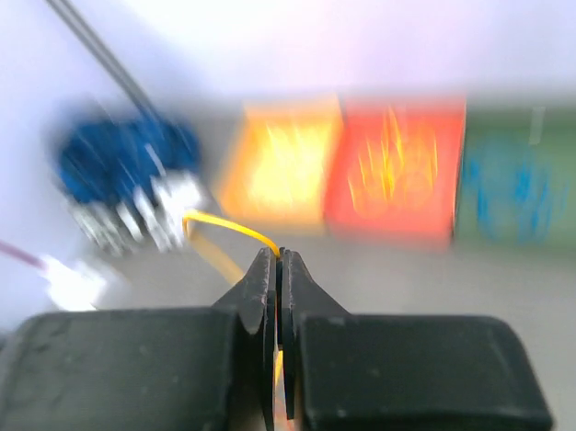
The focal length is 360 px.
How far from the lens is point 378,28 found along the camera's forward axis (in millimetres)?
565

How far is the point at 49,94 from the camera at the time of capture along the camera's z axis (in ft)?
2.341

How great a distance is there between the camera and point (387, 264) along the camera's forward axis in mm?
490

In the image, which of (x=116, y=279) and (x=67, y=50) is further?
(x=67, y=50)

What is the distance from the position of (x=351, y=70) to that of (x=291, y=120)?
0.469 ft

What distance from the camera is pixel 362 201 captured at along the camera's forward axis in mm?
546

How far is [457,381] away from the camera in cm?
3.0

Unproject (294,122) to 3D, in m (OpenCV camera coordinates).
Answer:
(0.013, -0.171, 0.665)

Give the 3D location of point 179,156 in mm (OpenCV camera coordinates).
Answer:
(-215, -117, 715)

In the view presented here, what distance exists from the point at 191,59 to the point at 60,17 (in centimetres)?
26.6

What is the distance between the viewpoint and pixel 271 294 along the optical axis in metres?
0.094

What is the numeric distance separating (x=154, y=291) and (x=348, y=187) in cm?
36.5

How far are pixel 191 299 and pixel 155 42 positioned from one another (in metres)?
0.533

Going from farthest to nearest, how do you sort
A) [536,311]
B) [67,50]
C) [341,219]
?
[67,50], [341,219], [536,311]

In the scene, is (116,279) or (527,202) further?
(116,279)

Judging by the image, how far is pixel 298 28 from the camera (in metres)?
0.609

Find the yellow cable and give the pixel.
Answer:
(228, 224)

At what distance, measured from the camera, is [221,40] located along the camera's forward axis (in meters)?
0.685
